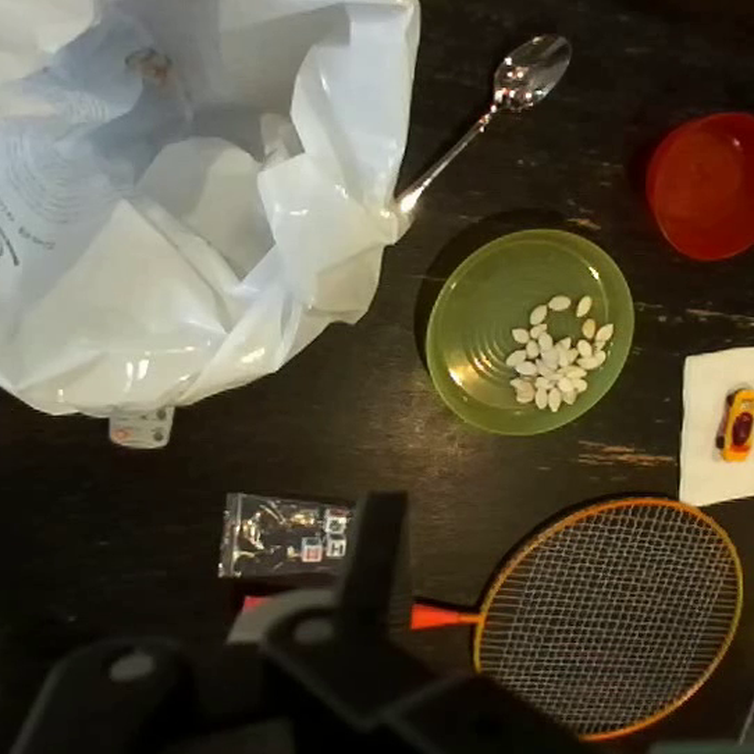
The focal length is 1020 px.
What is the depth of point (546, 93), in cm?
80.5
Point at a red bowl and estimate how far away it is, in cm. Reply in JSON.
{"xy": [718, 185], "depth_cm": 86.5}
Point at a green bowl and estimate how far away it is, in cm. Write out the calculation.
Position in the image: (476, 305)
Edges: (438, 398), (618, 267)
Size in pixels = sqrt((618 - 438)^2 + (398 - 267)^2) = 223 px
Physical size: about 19.1 cm
Distance from the camera = focal length * physical size / size in pixels = 1020 * 19.1 / 223 = 87.4 cm
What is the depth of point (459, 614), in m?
0.991
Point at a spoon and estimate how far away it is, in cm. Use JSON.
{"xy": [512, 95], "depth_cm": 79.1}
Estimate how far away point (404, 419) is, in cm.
88.7
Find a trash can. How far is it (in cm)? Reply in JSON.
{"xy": [60, 331], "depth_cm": 47.4}
